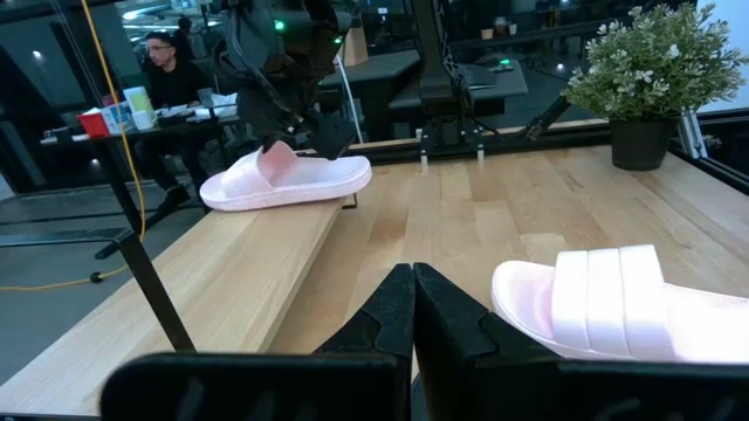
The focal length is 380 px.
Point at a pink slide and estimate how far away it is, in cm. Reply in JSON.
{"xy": [274, 179], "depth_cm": 52.9}
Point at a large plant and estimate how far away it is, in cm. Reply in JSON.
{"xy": [664, 63], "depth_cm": 47.5}
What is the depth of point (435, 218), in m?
0.55
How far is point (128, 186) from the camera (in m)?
2.99
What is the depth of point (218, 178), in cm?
58.9
